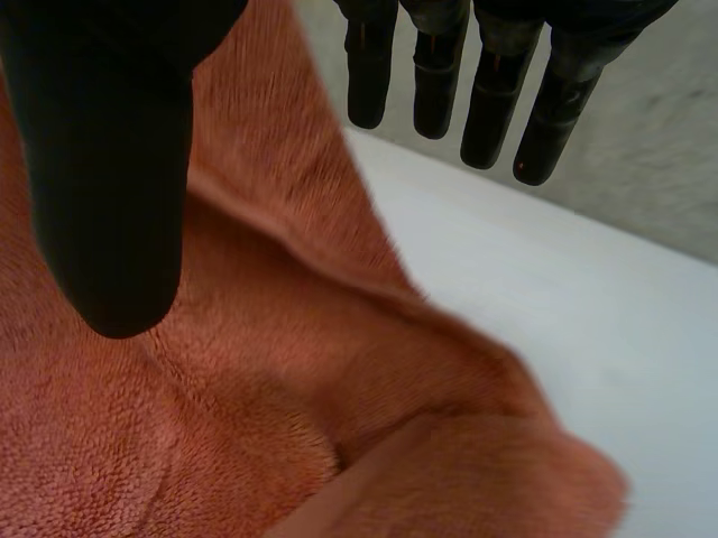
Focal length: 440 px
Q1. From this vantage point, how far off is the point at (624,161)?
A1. 53.6 cm or so.

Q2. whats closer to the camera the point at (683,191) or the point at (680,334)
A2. The point at (680,334), it seems.

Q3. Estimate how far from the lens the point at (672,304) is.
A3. Around 44.5 cm.

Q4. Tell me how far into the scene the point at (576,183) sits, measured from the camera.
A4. It's about 57.9 cm away.

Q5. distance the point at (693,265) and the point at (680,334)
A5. Estimated: 13.5 cm.

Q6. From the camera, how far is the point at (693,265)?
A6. I'd say 50.1 cm.

